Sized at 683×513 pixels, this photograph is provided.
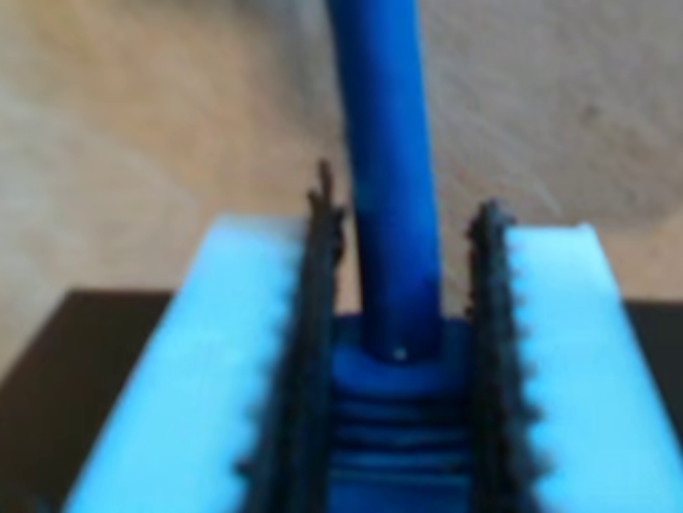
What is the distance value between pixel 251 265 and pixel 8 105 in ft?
0.118

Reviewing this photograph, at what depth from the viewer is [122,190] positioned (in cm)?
11.8

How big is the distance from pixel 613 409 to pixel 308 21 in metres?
0.050

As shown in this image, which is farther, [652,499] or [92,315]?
[92,315]

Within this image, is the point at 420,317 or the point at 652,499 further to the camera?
the point at 420,317

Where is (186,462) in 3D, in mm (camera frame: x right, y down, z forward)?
(-10, 13, 72)

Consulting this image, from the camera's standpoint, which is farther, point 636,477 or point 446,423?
point 446,423

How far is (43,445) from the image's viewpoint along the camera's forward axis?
0.242ft

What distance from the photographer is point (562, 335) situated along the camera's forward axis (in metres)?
0.084

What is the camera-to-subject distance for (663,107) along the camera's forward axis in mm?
105

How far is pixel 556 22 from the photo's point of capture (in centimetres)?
10.4

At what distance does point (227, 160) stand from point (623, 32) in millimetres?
41

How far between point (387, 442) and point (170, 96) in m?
0.041

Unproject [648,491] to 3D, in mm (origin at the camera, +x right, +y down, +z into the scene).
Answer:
(19, 14, 67)

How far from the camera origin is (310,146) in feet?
0.368

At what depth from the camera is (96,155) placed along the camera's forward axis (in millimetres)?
117

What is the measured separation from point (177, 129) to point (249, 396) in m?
0.043

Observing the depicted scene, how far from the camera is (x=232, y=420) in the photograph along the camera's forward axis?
7.6 centimetres

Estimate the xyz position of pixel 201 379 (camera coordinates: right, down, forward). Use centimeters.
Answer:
(-1.0, 0.9, 8.0)

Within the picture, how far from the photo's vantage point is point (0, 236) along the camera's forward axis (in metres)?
0.122

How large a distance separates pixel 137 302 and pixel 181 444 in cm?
2.0

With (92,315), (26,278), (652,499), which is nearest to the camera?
(652,499)

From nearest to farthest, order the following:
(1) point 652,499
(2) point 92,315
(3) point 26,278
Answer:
(1) point 652,499
(2) point 92,315
(3) point 26,278
